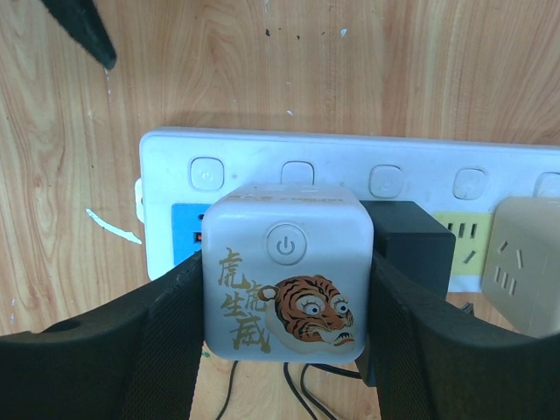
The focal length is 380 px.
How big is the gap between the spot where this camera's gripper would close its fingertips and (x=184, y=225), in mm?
60

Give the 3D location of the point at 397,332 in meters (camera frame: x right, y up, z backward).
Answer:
(0.030, -0.031, -0.094)

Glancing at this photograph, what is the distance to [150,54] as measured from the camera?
18.9 centimetres

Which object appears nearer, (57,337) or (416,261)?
(57,337)

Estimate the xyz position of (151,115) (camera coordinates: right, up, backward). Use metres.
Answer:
(-0.066, 0.049, -0.198)

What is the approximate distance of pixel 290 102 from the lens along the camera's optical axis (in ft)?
0.641

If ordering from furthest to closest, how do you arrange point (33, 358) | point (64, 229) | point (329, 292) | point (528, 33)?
point (64, 229), point (528, 33), point (329, 292), point (33, 358)

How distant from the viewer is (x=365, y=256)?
12.1 cm

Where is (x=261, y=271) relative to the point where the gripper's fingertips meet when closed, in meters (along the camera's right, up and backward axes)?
(-0.010, -0.001, 0.027)

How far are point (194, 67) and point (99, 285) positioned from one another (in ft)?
0.445

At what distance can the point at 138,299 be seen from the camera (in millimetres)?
96

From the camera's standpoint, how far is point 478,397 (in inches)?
2.13

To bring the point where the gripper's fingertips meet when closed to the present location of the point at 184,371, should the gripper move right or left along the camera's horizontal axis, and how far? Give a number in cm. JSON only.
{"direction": "left", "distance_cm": 3.2}

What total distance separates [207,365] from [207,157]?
14.1 cm

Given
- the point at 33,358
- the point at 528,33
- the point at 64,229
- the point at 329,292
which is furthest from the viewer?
the point at 64,229

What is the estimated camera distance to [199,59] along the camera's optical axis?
0.190 meters

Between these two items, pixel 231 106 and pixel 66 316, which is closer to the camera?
pixel 231 106

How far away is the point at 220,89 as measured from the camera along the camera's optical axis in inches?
7.63

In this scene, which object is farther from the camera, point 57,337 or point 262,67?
point 262,67

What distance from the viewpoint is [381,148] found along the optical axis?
17.3cm

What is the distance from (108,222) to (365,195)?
0.141 m

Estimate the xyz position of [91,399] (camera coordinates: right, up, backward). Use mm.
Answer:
(-33, -33, -67)

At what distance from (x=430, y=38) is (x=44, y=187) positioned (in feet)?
0.712

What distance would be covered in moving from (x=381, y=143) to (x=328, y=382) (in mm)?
163

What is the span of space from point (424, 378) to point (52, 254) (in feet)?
0.707

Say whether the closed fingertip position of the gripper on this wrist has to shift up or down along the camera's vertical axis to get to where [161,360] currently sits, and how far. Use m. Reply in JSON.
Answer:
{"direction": "down", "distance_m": 0.019}

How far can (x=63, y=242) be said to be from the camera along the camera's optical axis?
0.218m
